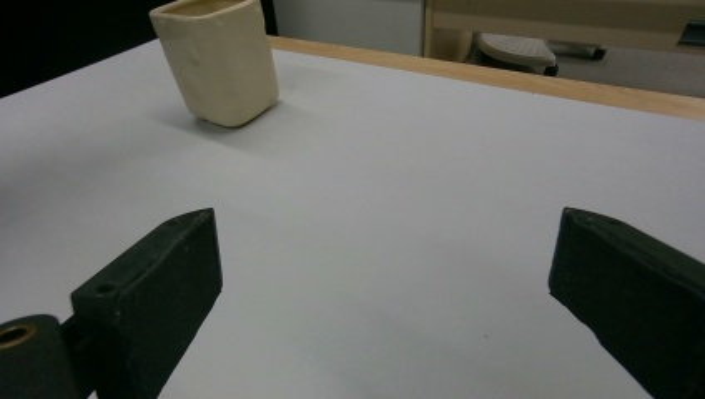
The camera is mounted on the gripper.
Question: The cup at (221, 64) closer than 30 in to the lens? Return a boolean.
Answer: True

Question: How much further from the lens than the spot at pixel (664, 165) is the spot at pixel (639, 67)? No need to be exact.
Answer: I'd say 57 in.

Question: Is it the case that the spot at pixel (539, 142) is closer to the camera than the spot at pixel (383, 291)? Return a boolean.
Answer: False

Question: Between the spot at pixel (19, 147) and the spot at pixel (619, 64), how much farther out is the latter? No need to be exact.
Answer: Close to 55 in.

